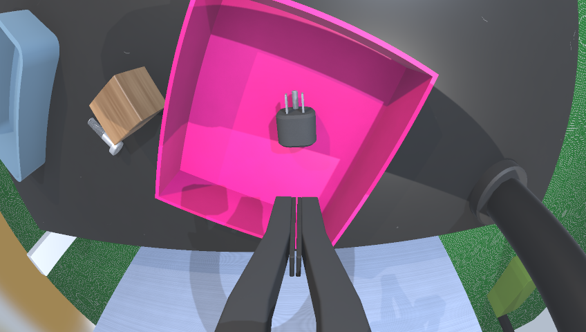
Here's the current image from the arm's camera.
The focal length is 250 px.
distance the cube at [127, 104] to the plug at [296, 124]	140 mm
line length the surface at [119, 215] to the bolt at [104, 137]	137 mm
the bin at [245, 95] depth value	205 mm
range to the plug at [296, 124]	185 mm
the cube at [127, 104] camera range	165 mm
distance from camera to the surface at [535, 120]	193 mm
